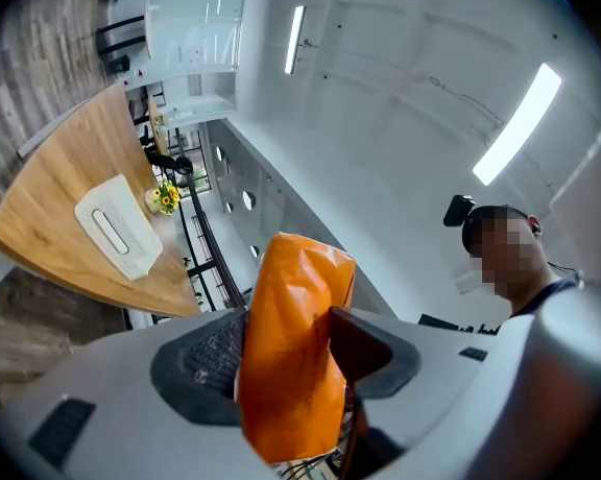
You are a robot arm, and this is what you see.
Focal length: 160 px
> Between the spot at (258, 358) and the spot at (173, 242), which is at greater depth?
the spot at (173, 242)
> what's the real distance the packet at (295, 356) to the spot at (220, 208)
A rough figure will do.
700 centimetres
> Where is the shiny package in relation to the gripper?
The shiny package is held between the gripper's jaws.
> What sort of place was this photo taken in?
A bright indoor room, like an office
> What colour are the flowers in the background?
The flowers are yellow.
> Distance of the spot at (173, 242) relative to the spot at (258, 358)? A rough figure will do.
108 centimetres
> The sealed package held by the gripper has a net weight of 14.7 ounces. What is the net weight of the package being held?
14.7 ounces
